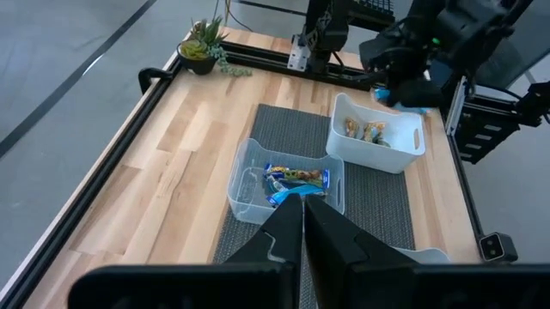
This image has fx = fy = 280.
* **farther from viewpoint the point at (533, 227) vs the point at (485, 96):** The point at (533, 227)
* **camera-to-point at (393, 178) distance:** 0.61 m
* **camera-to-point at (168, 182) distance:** 0.54 m
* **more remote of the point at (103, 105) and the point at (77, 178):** The point at (103, 105)
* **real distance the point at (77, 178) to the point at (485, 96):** 1.78 m
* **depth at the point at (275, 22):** 2.61 m
